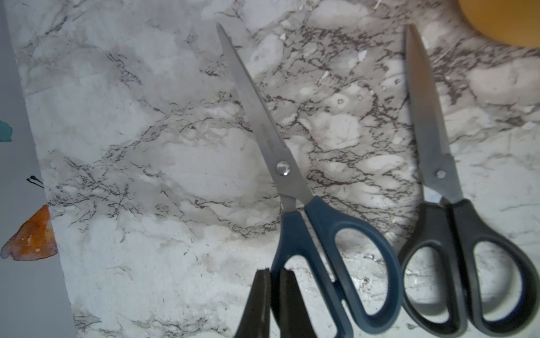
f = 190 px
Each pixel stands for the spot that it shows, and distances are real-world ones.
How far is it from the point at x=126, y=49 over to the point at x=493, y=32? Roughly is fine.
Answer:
That's roughly 24 cm.
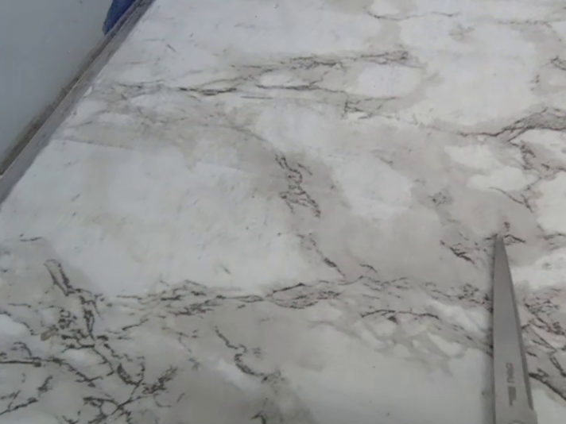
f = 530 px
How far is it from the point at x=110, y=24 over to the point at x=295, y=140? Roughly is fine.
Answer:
That's roughly 21 cm.
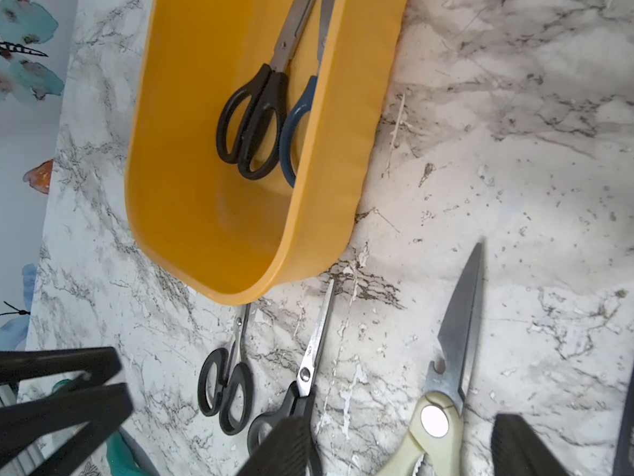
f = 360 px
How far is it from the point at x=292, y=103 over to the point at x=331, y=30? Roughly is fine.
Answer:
That's roughly 10 cm.
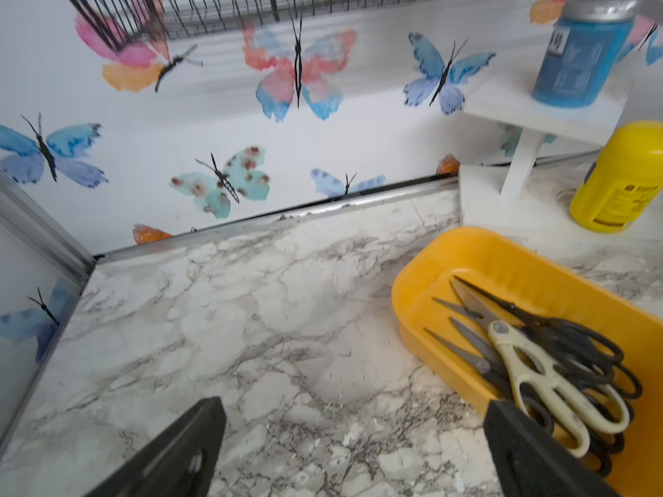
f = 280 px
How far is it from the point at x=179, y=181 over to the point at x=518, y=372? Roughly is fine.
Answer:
That's roughly 49 cm.
